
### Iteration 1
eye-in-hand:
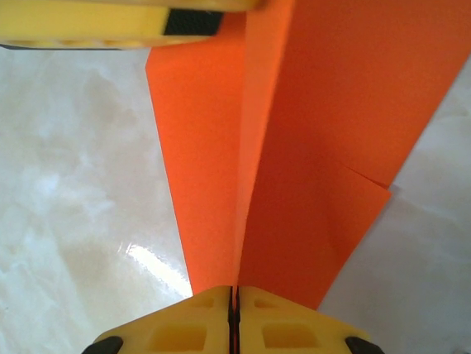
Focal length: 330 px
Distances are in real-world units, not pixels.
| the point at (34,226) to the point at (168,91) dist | 85 mm |
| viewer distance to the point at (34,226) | 141 mm |
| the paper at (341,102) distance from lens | 97 mm |

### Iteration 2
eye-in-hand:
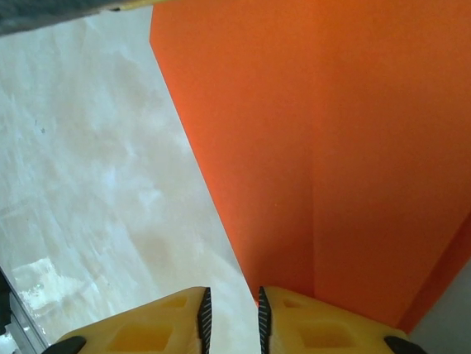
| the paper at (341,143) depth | 76 mm |

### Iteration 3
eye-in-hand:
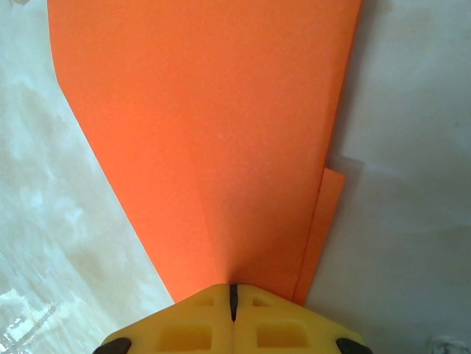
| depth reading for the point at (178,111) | 86 mm |

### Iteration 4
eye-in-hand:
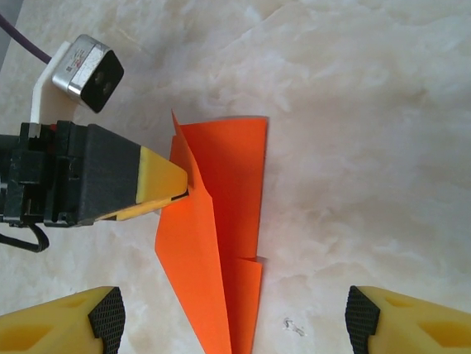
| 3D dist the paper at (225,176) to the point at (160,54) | 172 mm |
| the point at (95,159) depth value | 191 mm |
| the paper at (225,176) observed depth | 248 mm |
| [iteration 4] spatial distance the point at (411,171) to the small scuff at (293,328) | 114 mm |

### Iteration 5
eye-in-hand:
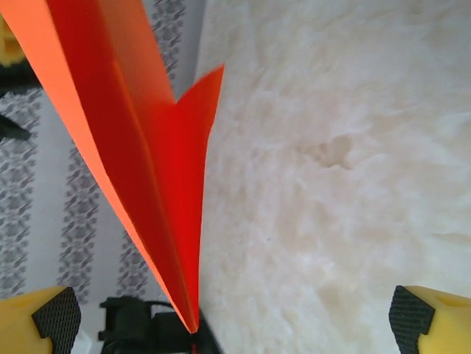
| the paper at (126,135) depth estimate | 100 mm |
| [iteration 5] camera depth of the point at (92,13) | 92 mm |
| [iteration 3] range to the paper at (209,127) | 82 mm |
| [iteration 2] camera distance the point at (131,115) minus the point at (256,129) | 37 mm |
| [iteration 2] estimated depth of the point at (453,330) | 67 mm |
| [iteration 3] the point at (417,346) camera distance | 69 mm |
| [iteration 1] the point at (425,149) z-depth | 93 mm |
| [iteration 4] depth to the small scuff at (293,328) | 194 mm |
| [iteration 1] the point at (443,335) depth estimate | 89 mm |
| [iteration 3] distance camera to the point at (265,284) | 86 mm |
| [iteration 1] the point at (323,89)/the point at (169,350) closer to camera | The point at (169,350) |
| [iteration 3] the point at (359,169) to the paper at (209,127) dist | 37 mm |
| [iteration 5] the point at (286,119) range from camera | 343 mm |
